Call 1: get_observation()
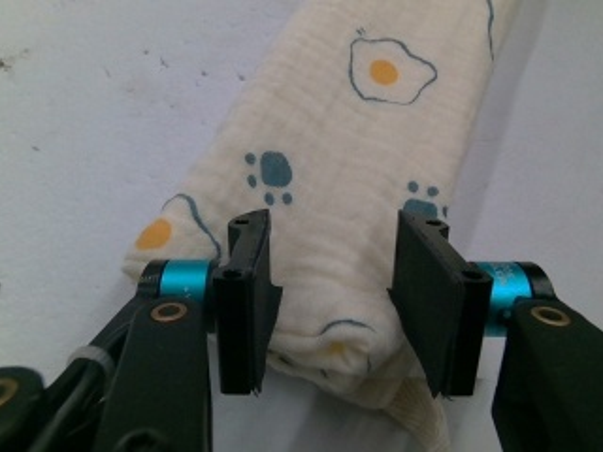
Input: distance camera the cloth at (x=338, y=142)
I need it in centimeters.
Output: Approx. 13.1 centimetres
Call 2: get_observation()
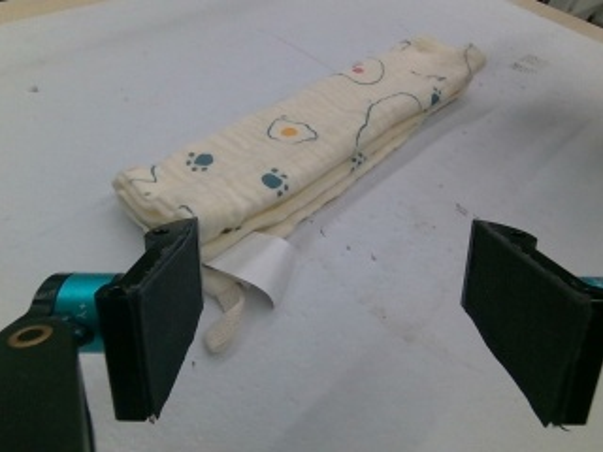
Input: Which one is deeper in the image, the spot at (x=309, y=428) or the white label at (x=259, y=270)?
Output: The white label at (x=259, y=270)
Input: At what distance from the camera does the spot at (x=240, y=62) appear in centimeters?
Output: Approx. 32.3 centimetres
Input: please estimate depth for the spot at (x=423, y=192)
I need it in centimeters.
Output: Approx. 25.9 centimetres
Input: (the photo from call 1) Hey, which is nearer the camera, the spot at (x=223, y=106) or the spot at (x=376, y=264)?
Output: The spot at (x=376, y=264)
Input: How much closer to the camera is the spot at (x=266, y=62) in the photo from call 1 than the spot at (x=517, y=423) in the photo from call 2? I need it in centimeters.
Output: 2.9 centimetres
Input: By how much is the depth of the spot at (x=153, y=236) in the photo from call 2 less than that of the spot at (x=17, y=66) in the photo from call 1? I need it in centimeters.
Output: 5.6 centimetres
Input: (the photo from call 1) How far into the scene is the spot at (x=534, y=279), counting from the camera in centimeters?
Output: Approx. 7.9 centimetres
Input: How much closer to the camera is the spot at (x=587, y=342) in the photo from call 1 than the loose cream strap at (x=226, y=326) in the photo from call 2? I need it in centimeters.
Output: 11.6 centimetres
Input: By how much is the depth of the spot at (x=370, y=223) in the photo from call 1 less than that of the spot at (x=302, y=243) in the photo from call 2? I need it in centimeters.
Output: 10.3 centimetres
